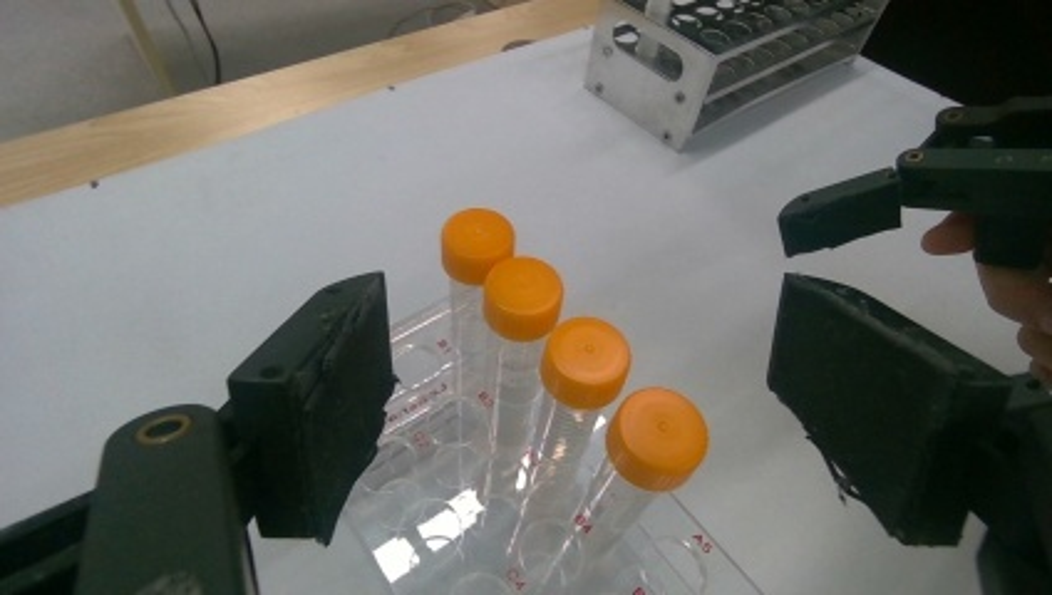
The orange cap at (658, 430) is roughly 2 cm across.
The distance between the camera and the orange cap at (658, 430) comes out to 12 cm.
